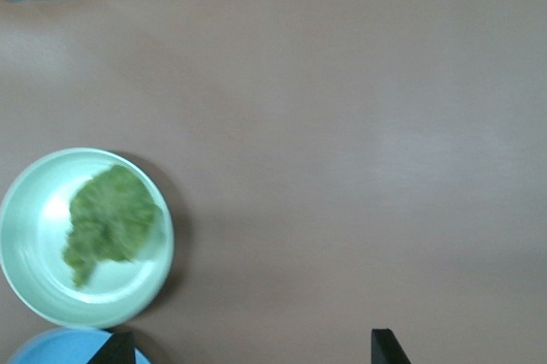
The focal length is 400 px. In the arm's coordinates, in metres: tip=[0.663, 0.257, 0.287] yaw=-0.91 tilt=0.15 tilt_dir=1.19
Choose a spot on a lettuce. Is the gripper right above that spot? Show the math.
Lettuce: at (115, 211)
Where the gripper would land: (288, 246)
Gap right in the image ≈ -0.188 m
Gap up in the image ≈ 0.042 m
Image right, in the arm's axes = (cos(yaw), sin(yaw)) = (cos(-0.91), sin(-0.91)) = (0.614, -0.790)
Image up, in the arm's axes = (-sin(yaw), cos(yaw)) = (0.790, 0.614)
Move = gap right * image right + gap up * image up = -0.188 * (0.614, -0.790) + 0.042 * (0.790, 0.614) = (-0.082, 0.174) m
New position = tip + move = (0.663, 0.257) + (-0.082, 0.174) = (0.581, 0.431) m
Length of the move = sqrt((-0.082)^2 + 0.174^2) = 0.192 m
Lined up (within 0.02 m)? 0.192 >= 0.02, so no
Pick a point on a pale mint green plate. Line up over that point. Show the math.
Pale mint green plate: at (34, 227)
Where the gripper would land: (288, 246)
Gap right in the image ≈ -0.292 m
Gap up in the image ≈ 0.024 m
Image right, in the arm's axes = (cos(yaw), sin(yaw)) = (cos(-0.91), sin(-0.91)) = (0.614, -0.790)
Image up, in the arm's axes = (-sin(yaw), cos(yaw)) = (0.790, 0.614)
Move = gap right * image right + gap up * image up = -0.292 * (0.614, -0.790) + 0.024 * (0.790, 0.614) = (-0.160, 0.245) m
New position = tip + move = (0.663, 0.257) + (-0.160, 0.245) = (0.503, 0.502) m
Length of the move = sqrt((-0.160)^2 + 0.245^2) = 0.293 m
Already lined up (within 0.02 m)? 0.293 >= 0.02, so no
